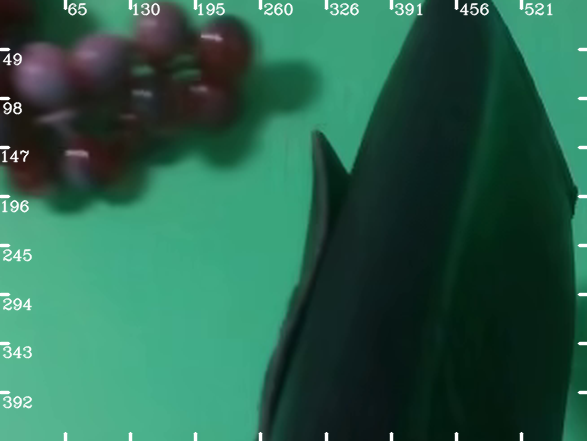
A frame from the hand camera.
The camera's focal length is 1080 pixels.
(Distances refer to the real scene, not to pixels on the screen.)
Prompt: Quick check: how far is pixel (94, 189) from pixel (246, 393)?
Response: 9 cm

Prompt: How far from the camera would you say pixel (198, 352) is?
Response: 30 cm

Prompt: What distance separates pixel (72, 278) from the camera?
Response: 33 cm

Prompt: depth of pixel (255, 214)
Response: 31 cm

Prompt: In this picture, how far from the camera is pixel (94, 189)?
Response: 34 cm

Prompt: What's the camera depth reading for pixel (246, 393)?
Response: 29 cm

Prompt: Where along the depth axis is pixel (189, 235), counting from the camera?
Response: 32 cm

